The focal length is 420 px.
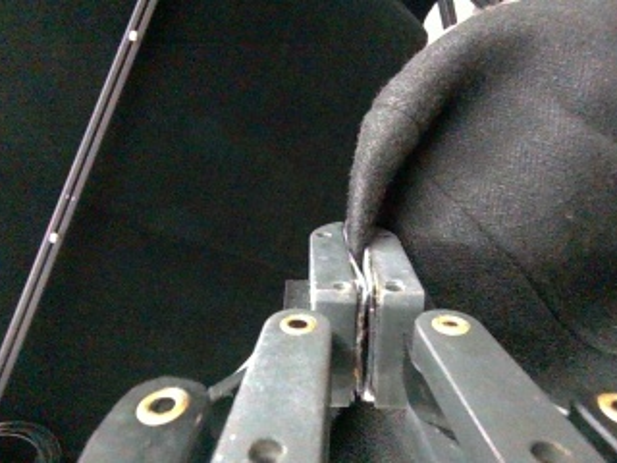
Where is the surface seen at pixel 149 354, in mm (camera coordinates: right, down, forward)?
(-464, 358, 1228)

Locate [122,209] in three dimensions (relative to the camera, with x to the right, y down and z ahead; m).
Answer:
(-0.486, -0.058, 1.100)

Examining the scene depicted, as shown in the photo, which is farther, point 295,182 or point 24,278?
point 295,182

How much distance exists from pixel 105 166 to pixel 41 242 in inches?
9.41

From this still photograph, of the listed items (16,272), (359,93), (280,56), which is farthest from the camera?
(359,93)

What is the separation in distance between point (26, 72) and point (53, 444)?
0.983 m

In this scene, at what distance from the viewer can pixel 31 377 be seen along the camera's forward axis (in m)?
1.115

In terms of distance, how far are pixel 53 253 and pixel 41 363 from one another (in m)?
0.326

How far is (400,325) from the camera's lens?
3.31 inches

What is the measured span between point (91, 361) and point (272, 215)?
653mm

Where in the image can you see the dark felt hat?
(563,163)

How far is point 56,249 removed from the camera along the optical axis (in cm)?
102.1

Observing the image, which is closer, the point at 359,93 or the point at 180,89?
the point at 180,89

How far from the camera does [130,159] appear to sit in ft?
3.535

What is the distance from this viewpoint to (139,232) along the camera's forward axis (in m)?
1.133

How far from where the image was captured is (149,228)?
114.1cm

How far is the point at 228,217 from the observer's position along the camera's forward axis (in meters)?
1.222

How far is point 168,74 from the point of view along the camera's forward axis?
106.6 centimetres
